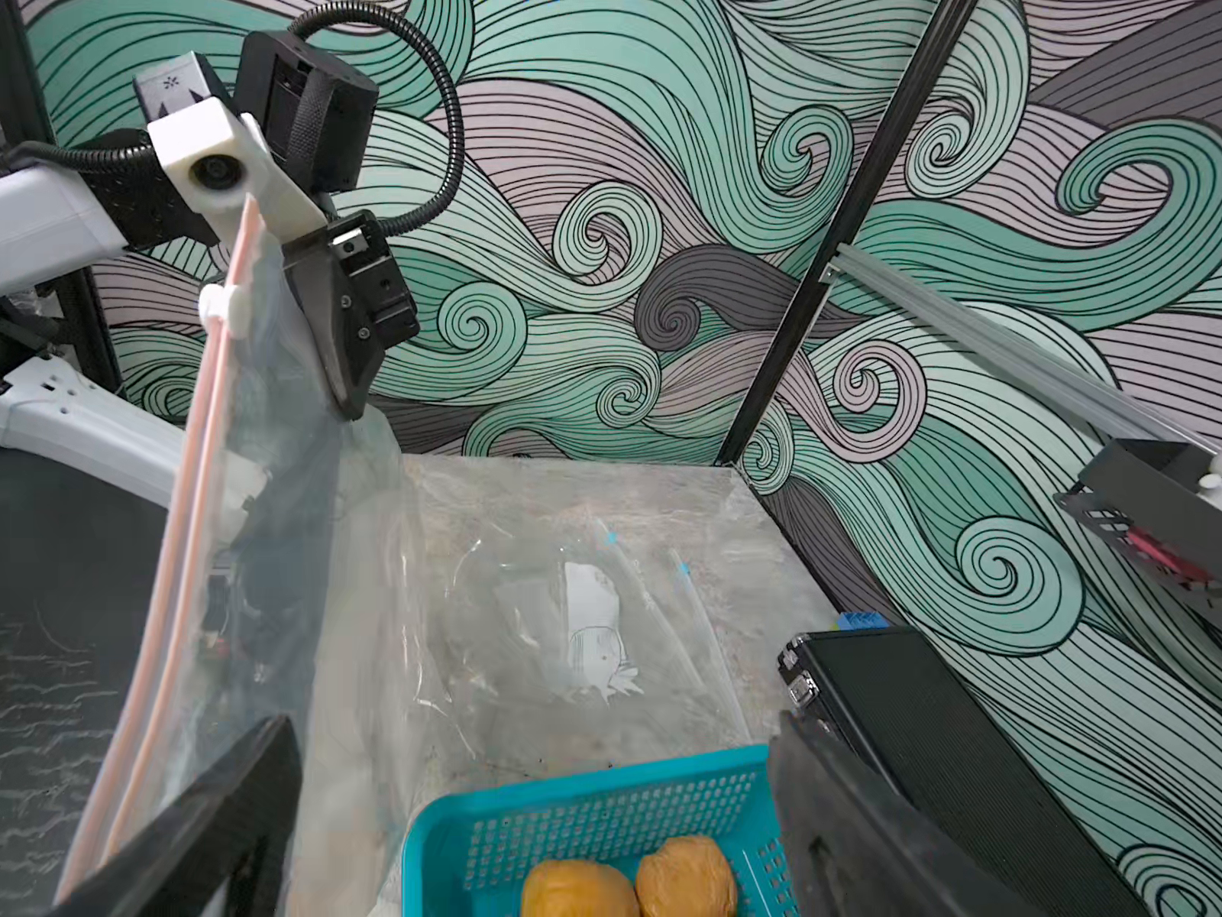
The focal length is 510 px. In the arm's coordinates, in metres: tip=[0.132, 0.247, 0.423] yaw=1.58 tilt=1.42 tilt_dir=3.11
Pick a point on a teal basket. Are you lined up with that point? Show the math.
Teal basket: at (584, 802)
Going straight down, the gripper lands: below the picture
Gap right in the picture ≈ 0.118 m
Gap up in the picture ≈ 0.134 m
Picture right, in the arm's axes = (cos(yaw), sin(yaw)) = (cos(1.58), sin(1.58)) = (-0.009, 1.000)
Picture up, in the arm's axes = (-sin(yaw), cos(yaw)) = (-1.000, -0.009)
Move = gap right * picture right + gap up * picture up = 0.118 * (-0.009, 1.000) + 0.134 * (-1.000, -0.009) = (-0.135, 0.117) m
New position = tip + move = (0.132, 0.247) + (-0.135, 0.117) = (-0.003, 0.364) m
Length of the move = sqrt((-0.135)^2 + 0.117^2) = 0.179 m
Lined up (within 0.02 m)? 0.179 >= 0.02, so no
